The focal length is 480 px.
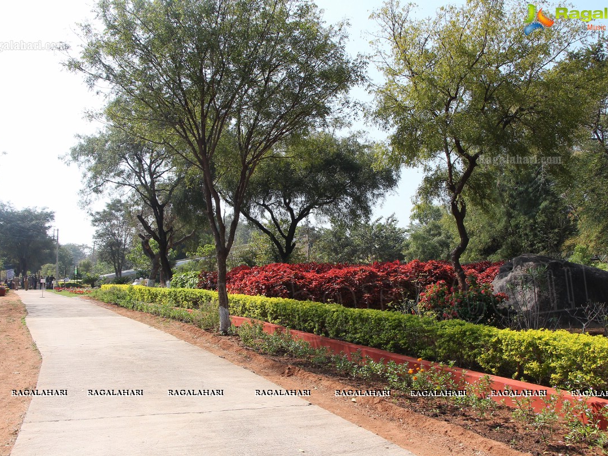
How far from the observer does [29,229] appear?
210 ft

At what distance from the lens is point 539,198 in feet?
96.7

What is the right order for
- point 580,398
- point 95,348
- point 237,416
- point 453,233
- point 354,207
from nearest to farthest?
point 580,398
point 237,416
point 95,348
point 354,207
point 453,233

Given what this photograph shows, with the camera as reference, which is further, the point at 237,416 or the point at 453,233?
the point at 453,233

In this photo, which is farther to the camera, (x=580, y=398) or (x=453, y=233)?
(x=453, y=233)

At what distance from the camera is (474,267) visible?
1368cm

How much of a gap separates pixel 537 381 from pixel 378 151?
6.02 metres

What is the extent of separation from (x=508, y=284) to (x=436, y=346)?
12.8ft

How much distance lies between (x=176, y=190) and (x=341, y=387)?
748 inches

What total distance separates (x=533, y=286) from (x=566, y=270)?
1048 mm

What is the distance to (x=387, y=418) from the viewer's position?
4911 millimetres

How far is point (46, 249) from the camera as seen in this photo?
6862cm

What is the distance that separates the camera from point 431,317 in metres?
7.14

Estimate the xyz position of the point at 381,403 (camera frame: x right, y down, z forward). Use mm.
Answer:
(860, 1947, 5279)

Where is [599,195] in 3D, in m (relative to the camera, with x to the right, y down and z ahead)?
(13.50, -1.47, 21.52)

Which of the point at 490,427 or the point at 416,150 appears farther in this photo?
the point at 416,150

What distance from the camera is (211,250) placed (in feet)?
77.5

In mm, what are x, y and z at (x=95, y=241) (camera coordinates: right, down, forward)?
(-24851, 1665, 57821)

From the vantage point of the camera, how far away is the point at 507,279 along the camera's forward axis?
31.1ft

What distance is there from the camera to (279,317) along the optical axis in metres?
9.51

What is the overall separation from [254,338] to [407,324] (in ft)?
11.5

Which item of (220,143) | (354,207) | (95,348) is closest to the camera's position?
(95,348)

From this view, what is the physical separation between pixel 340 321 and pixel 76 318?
9598 mm
